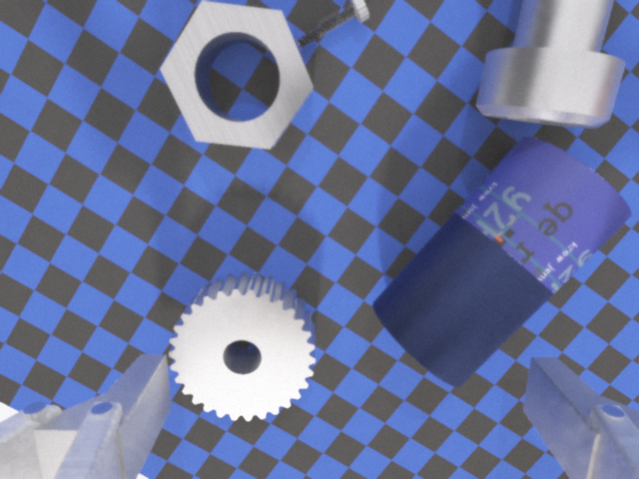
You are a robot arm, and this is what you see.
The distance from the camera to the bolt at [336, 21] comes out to 11.9cm.
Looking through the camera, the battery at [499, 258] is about 10.9cm away.
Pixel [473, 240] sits 11.3cm from the camera.
